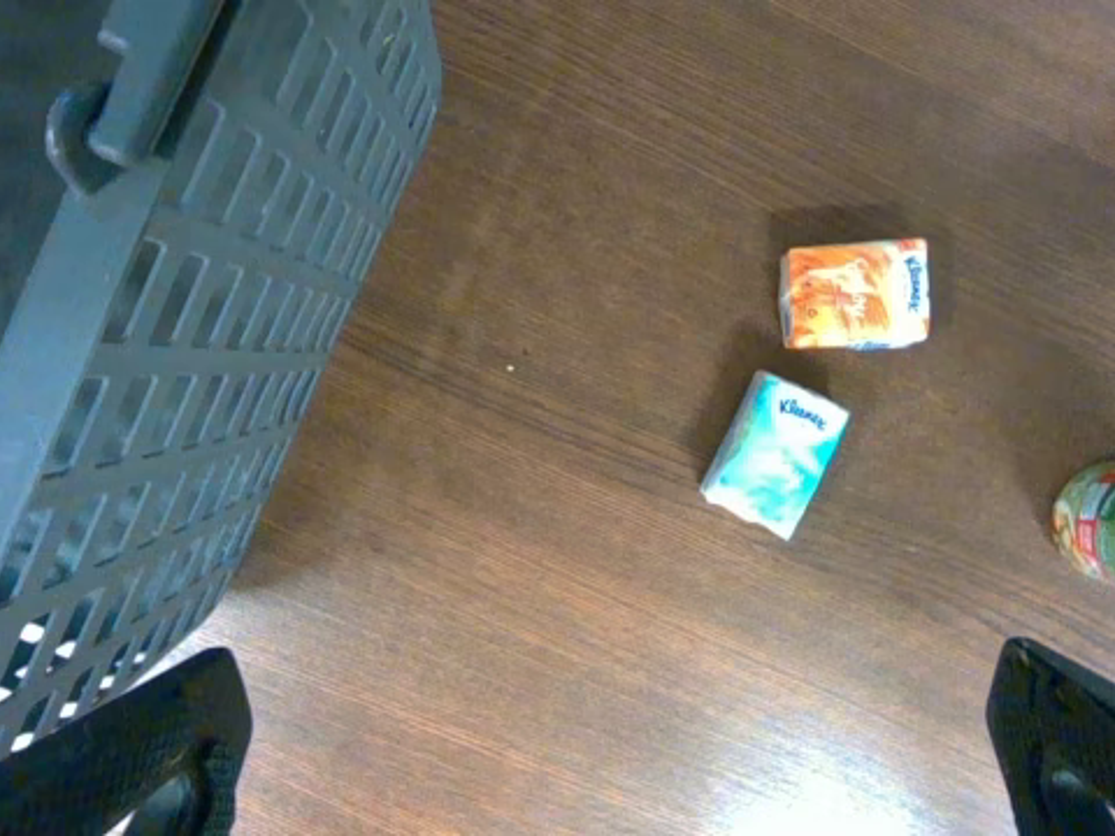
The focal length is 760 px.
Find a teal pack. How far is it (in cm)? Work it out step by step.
Position in the image: (779, 444)
Opposite edges: (744, 519), (806, 392)
Size in pixels = √((806 - 744)² + (519 - 392)²) = 141 px
True size ≈ 7.4 cm
Depth = focal length · true size / size in pixels = 760 · 7.4 / 141 = 39.9 cm
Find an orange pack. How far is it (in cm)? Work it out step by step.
Position in the image: (858, 286)
Opposite edges: (780, 303), (926, 292)
Size in pixels = √((926 - 780)² + (303 - 292)²) = 146 px
True size ≈ 7.6 cm
Depth = focal length · true size / size in pixels = 760 · 7.6 / 146 = 39.6 cm
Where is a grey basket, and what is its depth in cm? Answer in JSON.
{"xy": [89, 430], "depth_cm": 19.5}
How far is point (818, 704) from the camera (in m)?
0.429
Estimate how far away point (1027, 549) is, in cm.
42.9
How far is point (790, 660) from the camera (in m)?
0.427
